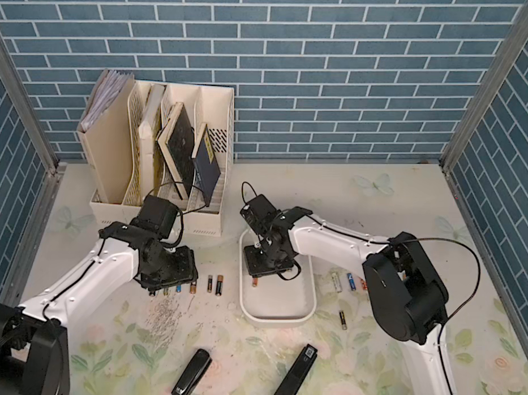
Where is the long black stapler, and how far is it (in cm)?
(285, 391), 78.8 cm
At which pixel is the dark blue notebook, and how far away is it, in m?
(208, 174), 1.118 m
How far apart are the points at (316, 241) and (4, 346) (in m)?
0.45
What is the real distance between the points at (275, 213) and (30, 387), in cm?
51.8
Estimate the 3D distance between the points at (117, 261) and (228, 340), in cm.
41.3
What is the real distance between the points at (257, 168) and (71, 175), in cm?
54.4
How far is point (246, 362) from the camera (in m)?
0.87
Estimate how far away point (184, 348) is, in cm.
88.4
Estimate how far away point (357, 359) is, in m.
0.87
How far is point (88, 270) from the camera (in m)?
0.54
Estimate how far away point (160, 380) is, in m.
0.84
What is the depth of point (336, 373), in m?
0.85
